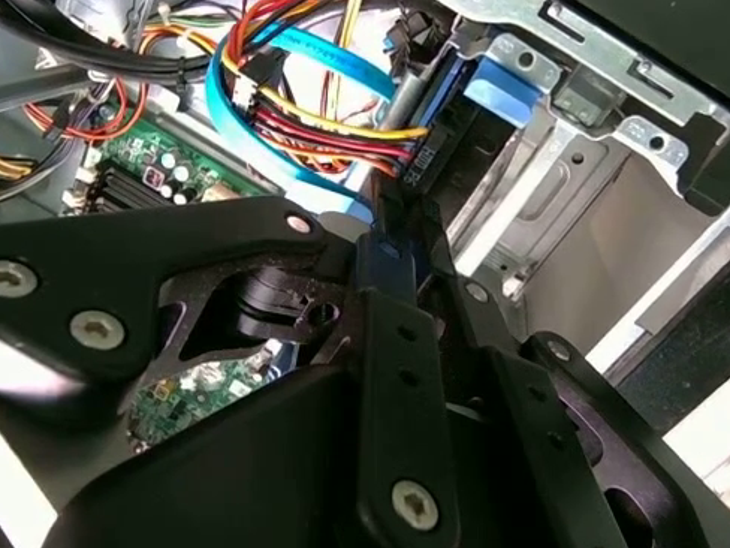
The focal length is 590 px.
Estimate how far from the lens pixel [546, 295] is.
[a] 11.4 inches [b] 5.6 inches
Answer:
a
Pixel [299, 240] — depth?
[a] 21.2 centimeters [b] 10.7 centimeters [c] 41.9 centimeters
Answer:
b
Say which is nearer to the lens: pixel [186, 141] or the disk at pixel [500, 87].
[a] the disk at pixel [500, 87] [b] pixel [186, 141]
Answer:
a
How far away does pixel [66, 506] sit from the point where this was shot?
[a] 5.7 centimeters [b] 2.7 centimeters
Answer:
a
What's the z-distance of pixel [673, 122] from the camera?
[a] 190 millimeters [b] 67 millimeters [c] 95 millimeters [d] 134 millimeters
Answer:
d
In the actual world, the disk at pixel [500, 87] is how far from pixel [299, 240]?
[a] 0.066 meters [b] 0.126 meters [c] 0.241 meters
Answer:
a
